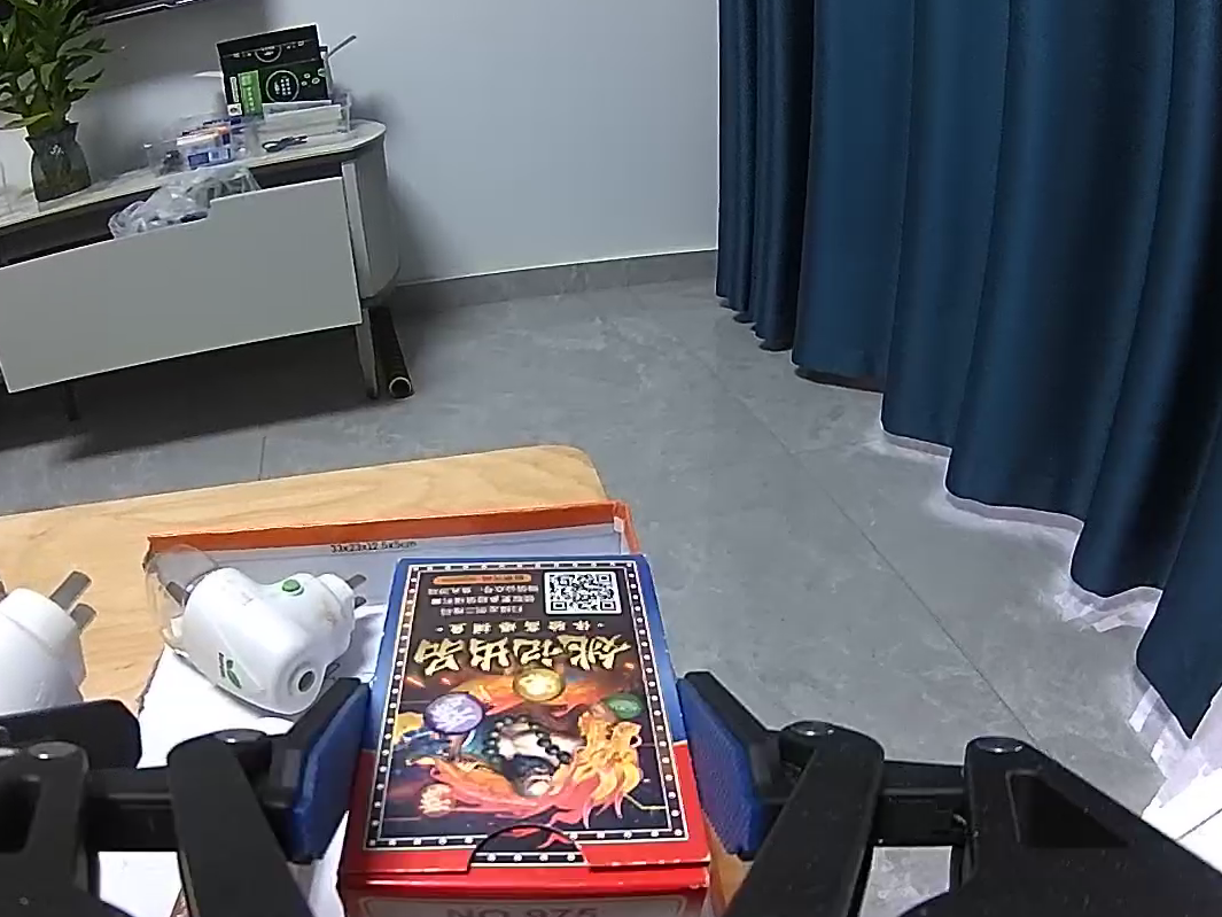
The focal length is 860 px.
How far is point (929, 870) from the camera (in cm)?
63.9
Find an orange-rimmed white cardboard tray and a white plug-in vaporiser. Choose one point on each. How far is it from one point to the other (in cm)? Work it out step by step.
Orange-rimmed white cardboard tray: pixel (178, 707), depth ≈ 35.2 cm
White plug-in vaporiser: pixel (267, 645), depth ≈ 32.1 cm
Gap across the image ≈ 6.5 cm
Depth gap = 35.2 - 32.1 = 3.1 cm
Total distance = sqrt(gap across the image^2 + depth gap^2) = sqrt(6.5^2 + 3.1^2) = 7.2 cm
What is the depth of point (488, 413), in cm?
139.6
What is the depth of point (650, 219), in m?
1.730
